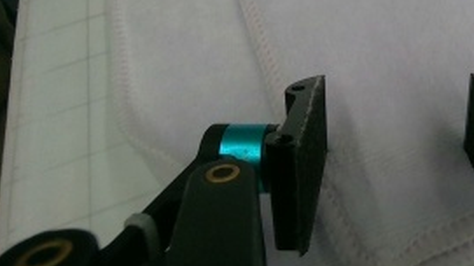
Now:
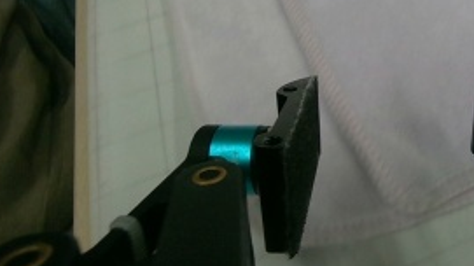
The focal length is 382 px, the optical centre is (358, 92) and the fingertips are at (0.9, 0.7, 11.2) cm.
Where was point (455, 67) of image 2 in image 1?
[443, 91]
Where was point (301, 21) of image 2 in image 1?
[260, 28]
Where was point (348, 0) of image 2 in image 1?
[319, 2]
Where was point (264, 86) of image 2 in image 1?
[212, 108]
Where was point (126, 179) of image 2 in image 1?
[42, 220]
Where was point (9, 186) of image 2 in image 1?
out of view
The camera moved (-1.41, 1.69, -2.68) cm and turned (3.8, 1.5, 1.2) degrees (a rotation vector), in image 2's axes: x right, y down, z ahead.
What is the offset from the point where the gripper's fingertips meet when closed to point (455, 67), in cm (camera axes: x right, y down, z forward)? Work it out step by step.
In image 1: (443, 91)
Lens distortion: small
With the camera's turn undone = (443, 91) rotated by (-3.8, -1.5, -1.2) degrees = (433, 115)
Disparity in y = 115 - 67 = 48 px
Pixels from centre = 115 - 92 = 23 px
Depth = (focal length * move down - pixels from centre * move ahead) / disparity = (382 * 1.69 - 23 * (-2.68)) / 48 = (645.58 - (-61.64)) / 48 = 707.22 / 48 = 14.7 cm
Right of the camera = (x - centre x) * depth / focal length = (455 - 358) * 14.7 / 382 = 3.7 cm
Down from the camera = (y - centre y) * depth / focal length = (67 - 92) * 14.7 / 382 = -1.0 cm
Offset = (right, down, depth) - fingertips = (3.7, -1.0, 14.7) - (0.9, 0.7, 11.2) = (2.8, -1.7, 3.5) cm
Would closing now pinch that exact spot? no
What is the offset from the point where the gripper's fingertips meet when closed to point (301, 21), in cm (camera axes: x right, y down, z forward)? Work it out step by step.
In image 1: (260, 28)
Lens distortion: small
With the camera's turn undone = (260, 28) rotated by (-3.8, -1.5, -1.2) degrees = (249, 56)
Disparity in x = 249 - 301 = -52 px
Pixels from centre = 249 - 358 = -109 px
Depth = (focal length * move right - pixels from centre * move ahead) / disparity = (382 * (-1.41) - (-109) * (-2.68)) / (-52) = (-538.62 - 292.12) / (-52) = -830.74 / (-52) = 16.0 cm
Right of the camera = (x - centre x) * depth / focal length = (301 - 358) * 16.0 / 382 = -2.4 cm
Down from the camera = (y - centre y) * depth / focal length = (21 - 92) * 16.0 / 382 = -3.0 cm
Offset = (right, down, depth) - fingertips = (-2.4, -3.0, 16.0) - (0.9, 0.7, 11.2) = (-3.3, -3.7, 4.8) cm
Would closing now pinch that exact spot? no
